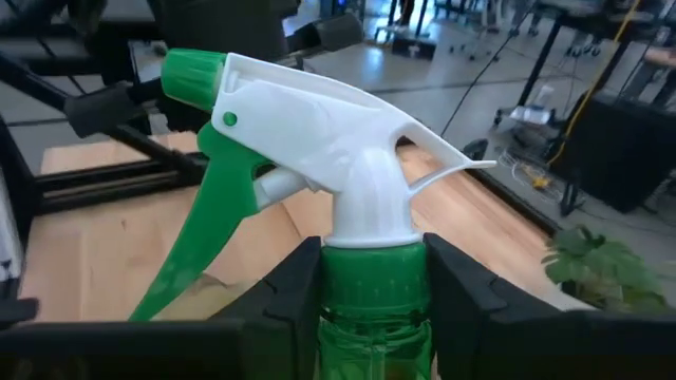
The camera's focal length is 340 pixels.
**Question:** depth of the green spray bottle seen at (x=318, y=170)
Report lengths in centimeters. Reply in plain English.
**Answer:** The depth is 8.8cm.

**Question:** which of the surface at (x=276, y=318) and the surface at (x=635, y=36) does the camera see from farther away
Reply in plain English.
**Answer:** That would be the surface at (x=635, y=36).

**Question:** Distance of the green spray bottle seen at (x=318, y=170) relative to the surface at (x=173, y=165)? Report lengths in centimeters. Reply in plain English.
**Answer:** Roughly 51.0cm in a straight line.

